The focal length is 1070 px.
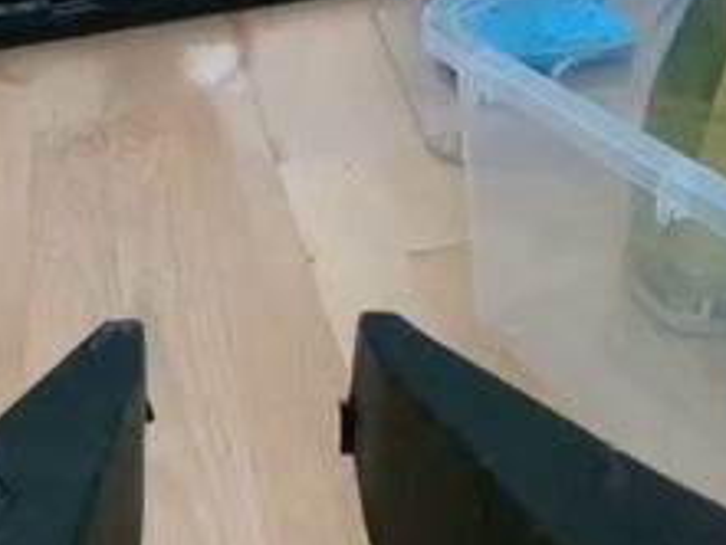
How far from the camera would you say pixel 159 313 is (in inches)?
19.74

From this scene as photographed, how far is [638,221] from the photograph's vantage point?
361 millimetres

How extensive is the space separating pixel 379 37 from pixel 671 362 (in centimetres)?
39.1

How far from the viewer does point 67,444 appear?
7.4 cm

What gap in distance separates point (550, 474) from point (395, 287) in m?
0.439

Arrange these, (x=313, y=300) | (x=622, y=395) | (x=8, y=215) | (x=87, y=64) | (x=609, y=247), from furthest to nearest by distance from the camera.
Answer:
1. (x=87, y=64)
2. (x=8, y=215)
3. (x=313, y=300)
4. (x=622, y=395)
5. (x=609, y=247)

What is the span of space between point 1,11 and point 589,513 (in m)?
0.738

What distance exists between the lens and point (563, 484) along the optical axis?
75 millimetres

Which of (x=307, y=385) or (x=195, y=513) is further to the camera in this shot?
(x=307, y=385)

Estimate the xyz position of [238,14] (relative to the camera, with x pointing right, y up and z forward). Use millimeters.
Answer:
(-91, 188, 759)

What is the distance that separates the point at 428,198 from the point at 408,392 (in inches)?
18.99

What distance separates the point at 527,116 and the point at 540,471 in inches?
12.17

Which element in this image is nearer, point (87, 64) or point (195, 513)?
point (195, 513)

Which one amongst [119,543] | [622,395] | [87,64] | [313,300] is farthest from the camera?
[87,64]

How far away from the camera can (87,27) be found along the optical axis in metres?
0.740

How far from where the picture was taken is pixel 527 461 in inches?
3.06

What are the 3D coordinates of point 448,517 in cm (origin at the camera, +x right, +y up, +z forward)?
(0.6, -1.8, 8.4)

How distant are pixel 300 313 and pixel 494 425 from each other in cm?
41.9

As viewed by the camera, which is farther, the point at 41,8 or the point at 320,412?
the point at 41,8

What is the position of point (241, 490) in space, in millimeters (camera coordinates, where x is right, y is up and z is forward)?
(-49, -84, 418)

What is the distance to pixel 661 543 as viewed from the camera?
68 millimetres

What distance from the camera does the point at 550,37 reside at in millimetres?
441

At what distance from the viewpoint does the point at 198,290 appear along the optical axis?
51.4 centimetres
